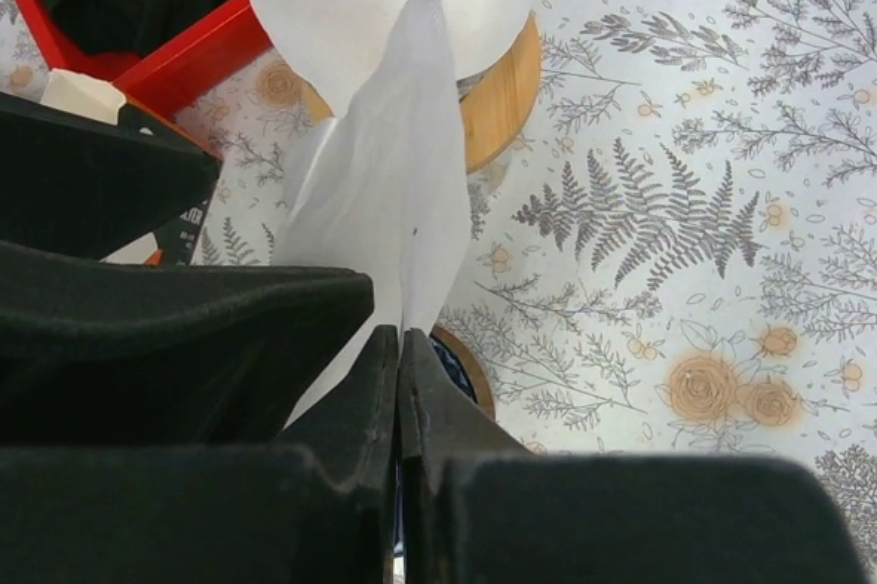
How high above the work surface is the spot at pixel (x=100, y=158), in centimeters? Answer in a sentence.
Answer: Its height is 31.8cm.
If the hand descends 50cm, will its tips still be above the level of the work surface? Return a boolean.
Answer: False.
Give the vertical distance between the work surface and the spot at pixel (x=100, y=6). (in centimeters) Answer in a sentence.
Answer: Its height is 4.1cm.
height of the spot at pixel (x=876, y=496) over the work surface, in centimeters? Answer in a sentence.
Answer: Its height is 0.0cm.
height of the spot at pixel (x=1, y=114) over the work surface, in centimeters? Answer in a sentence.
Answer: It's 34.0cm up.
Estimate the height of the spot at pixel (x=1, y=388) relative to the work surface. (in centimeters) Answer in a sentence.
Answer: Its height is 38.3cm.
